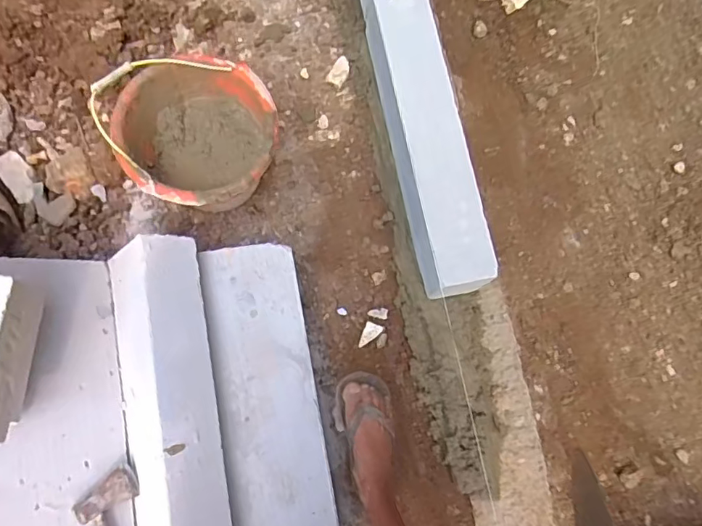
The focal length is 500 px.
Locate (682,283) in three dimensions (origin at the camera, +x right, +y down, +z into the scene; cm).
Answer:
(64.8, 4.2, 100.1)

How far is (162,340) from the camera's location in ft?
2.547

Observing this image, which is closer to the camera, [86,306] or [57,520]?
[57,520]

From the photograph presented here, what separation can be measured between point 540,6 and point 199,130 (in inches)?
30.43

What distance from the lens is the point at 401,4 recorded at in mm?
903

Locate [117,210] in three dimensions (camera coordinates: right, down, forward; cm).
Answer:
(-47.6, -10.6, 100.8)

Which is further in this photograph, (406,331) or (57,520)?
(406,331)

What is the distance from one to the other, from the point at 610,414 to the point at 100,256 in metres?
1.037

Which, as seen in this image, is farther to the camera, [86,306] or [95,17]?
[95,17]

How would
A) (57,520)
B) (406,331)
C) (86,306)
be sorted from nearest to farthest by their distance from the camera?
(57,520)
(86,306)
(406,331)

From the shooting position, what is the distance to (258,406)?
846 mm

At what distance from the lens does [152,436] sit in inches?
29.62

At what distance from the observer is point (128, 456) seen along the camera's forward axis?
795 millimetres

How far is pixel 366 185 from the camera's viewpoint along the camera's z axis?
1042 mm

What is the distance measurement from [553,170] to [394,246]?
1.208ft

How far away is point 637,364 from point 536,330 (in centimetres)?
20.4

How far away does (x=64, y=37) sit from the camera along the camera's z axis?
3.334ft

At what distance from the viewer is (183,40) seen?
3.547 feet

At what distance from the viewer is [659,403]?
38.05 inches

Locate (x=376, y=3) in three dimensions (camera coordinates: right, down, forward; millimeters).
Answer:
(44, -462, 910)

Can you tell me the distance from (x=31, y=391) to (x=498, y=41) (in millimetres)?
1103

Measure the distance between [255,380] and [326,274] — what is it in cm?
26.8

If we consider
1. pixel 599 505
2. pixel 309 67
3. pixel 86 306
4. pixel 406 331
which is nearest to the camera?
pixel 599 505
